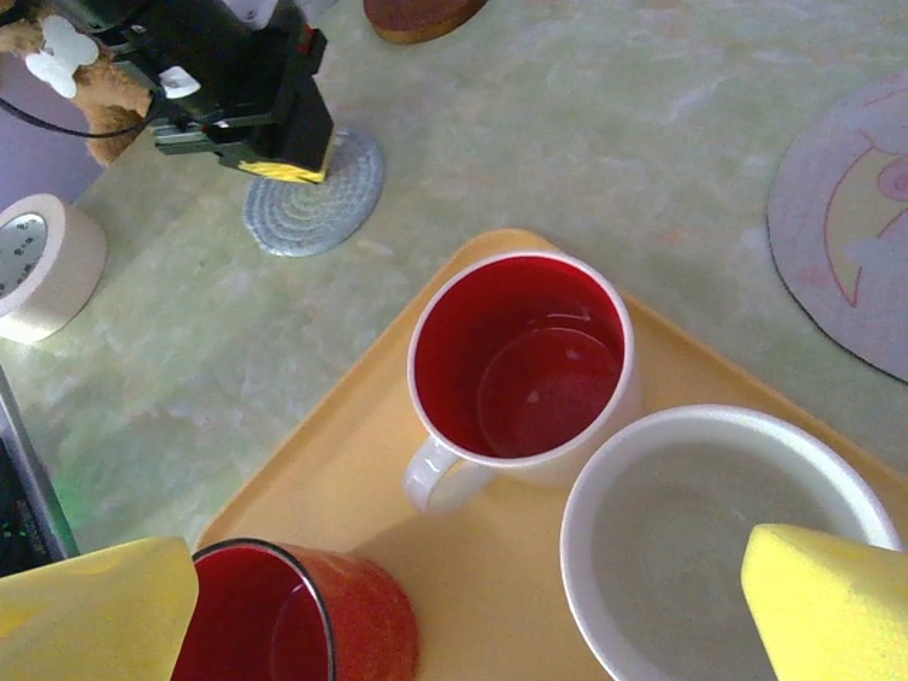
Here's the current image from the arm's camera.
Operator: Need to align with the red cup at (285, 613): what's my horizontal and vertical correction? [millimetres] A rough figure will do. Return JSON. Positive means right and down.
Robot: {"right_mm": -87, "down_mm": 164}
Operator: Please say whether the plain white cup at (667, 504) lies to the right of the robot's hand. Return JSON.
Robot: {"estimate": true}
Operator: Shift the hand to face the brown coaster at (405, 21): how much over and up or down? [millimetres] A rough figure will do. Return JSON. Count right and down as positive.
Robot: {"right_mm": -41, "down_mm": -117}
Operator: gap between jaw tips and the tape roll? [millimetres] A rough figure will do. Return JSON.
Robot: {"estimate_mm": 447}
